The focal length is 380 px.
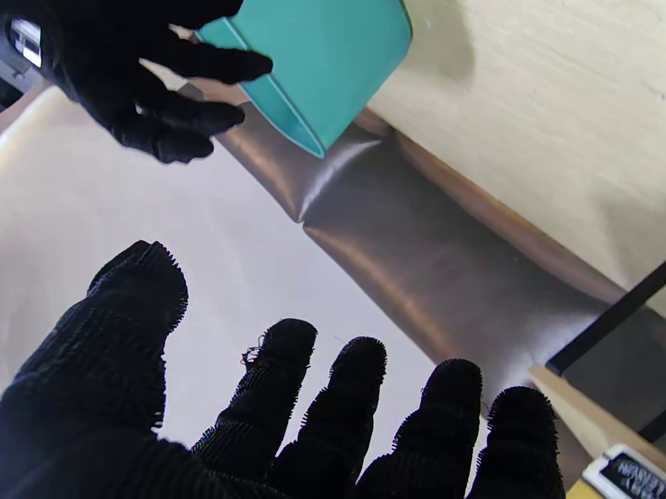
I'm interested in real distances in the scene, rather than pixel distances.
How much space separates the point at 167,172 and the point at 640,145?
0.689 metres

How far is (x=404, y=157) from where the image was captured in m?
0.637

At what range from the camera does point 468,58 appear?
37.6 cm

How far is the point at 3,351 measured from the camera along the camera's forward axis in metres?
0.660

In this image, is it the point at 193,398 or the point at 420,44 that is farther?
the point at 193,398

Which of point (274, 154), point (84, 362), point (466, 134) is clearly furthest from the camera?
point (274, 154)

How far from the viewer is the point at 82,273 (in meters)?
0.682

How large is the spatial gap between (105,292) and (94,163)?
0.828 metres

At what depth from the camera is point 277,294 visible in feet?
2.044

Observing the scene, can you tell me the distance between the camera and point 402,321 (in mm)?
560

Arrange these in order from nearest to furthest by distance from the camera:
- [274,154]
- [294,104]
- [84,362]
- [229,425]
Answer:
[84,362]
[229,425]
[294,104]
[274,154]

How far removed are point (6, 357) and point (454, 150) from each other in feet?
2.868

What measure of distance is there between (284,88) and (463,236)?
34.6cm

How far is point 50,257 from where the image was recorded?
2.297 ft

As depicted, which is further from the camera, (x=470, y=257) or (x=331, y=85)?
(x=470, y=257)

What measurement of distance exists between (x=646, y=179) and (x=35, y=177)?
987mm

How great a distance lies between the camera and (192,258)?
0.666 m

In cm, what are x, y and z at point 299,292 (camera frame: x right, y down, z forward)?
(-5.7, 7.2, 61.9)

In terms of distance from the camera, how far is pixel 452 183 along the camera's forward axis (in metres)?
0.600

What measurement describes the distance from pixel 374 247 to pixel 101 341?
1.822ft

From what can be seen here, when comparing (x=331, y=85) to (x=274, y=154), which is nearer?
(x=331, y=85)

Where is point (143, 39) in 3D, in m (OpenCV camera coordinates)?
(-0.117, -0.129, 0.225)

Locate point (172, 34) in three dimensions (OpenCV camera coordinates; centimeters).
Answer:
(-10.1, -13.5, 23.2)
